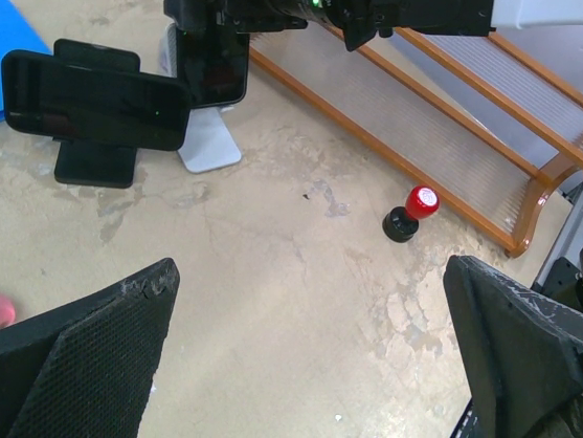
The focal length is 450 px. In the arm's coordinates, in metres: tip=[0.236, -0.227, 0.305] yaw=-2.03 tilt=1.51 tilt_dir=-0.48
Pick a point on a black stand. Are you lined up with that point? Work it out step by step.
Black stand: pixel (94, 165)
Spot straight below the gripper: (205, 434)
Error right in the image ≈ -0.154 m
Error up in the image ≈ 0.226 m
Image right, in the arm's axes = (cos(yaw), sin(yaw)) = (cos(-2.03), sin(-2.03)) = (-0.443, -0.896)
Image up, in the arm's axes = (-sin(yaw), cos(yaw)) = (0.896, -0.443)
Move = error right * image right + error up * image up = -0.154 * (-0.443, -0.896) + 0.226 * (0.896, -0.443) = (0.271, 0.038) m
New position = tip + move = (0.236, -0.227) + (0.271, 0.038) = (0.507, -0.189) m
Distance to move = sqrt(0.271^2 + 0.038^2) = 0.274 m
Lined up (within 0.02 m)? 0.274 >= 0.02, so no
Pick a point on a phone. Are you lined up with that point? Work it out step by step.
Phone: pixel (70, 102)
Spot straight below the gripper: (205, 434)
Error right in the image ≈ -0.173 m
Error up in the image ≈ 0.232 m
Image right, in the arm's axes = (cos(yaw), sin(yaw)) = (cos(-2.03), sin(-2.03)) = (-0.443, -0.896)
Image up, in the arm's axes = (-sin(yaw), cos(yaw)) = (0.896, -0.443)
Move = error right * image right + error up * image up = -0.173 * (-0.443, -0.896) + 0.232 * (0.896, -0.443) = (0.285, 0.052) m
New position = tip + move = (0.236, -0.227) + (0.285, 0.052) = (0.521, -0.175) m
Distance to move = sqrt(0.285^2 + 0.052^2) = 0.290 m
Lined up (within 0.02 m)? 0.290 >= 0.02, so no
